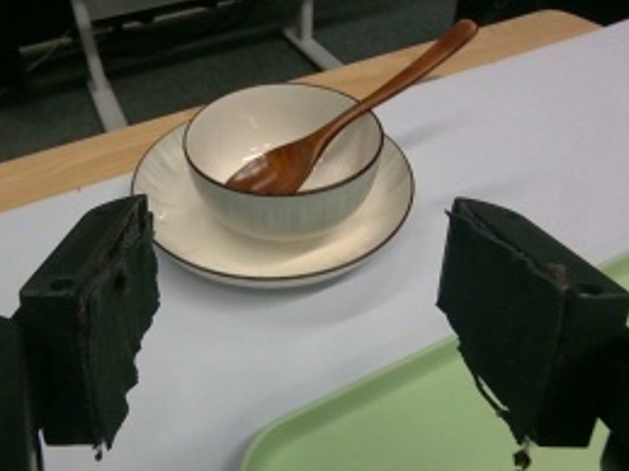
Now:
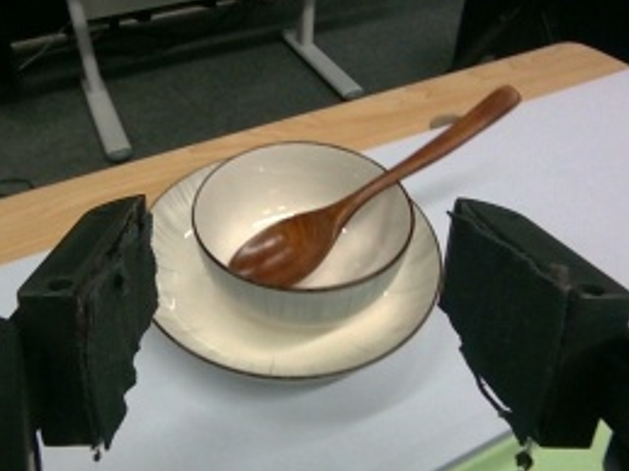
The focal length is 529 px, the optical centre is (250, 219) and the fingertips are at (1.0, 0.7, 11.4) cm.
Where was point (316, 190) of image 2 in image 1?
[297, 125]
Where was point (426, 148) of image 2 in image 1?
[394, 80]
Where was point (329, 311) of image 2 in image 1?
[307, 217]
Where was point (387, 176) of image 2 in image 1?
[360, 105]
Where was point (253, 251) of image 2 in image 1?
[243, 177]
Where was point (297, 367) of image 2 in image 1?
[283, 272]
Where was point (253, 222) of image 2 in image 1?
[243, 157]
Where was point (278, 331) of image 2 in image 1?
[264, 245]
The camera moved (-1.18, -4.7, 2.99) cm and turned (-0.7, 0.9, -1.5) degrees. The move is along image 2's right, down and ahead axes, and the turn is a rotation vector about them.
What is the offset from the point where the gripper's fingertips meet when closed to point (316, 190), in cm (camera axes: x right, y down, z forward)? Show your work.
Same point in image 1: (297, 125)
Lens distortion: small
Corrected for the turn = (297, 125) rotated by (0.7, -0.9, 1.5) degrees = (291, 120)
Parallax in y = 120 - 190 = -70 px
Pixels from centre = 120 - 219 = -99 px
Depth = (focal length * move down - pixels from centre * move ahead) / parallax = (529 * (-4.7) - (-99) * 2.99) / (-70) = (-2486.3 - (-296.01)) / (-70) = -2190.29 / (-70) = 31.3 cm
Right of the camera = (x - centre x) * depth / focal length = (316 - 250) * 31.3 / 529 = 3.9 cm
Down from the camera = (y - centre y) * depth / focal length = (190 - 219) * 31.3 / 529 = -1.7 cm
From the fingertips = (right, down, depth) - fingertips = (3.9, -1.7, 31.3) - (1.0, 0.7, 11.4) = (2.9, -2.4, 19.9) cm
Between the fingers? no
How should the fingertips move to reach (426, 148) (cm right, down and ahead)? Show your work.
Same point in image 1: (394, 80)
Lens distortion: small
Corrected for the turn = (394, 80) rotated by (0.7, -0.9, 1.5) degrees = (389, 77)
Parallax in y = 77 - 148 = -71 px
Pixels from centre = 77 - 219 = -142 px
Depth = (focal length * move down - pixels from centre * move ahead) / parallax = (529 * (-4.7) - (-142) * 2.99) / (-71) = (-2486.3 - (-424.58)) / (-71) = -2061.72 / (-71) = 29.0 cm
Right of the camera = (x - centre x) * depth / focal length = (426 - 250) * 29.0 / 529 = 9.6 cm
Down from the camera = (y - centre y) * depth / focal length = (148 - 219) * 29.0 / 529 = -3.9 cm
From the fingertips = (right, down, depth) - fingertips = (9.6, -3.9, 29.0) - (1.0, 0.7, 11.4) = (8.6, -4.6, 17.6) cm
Between the fingers? no
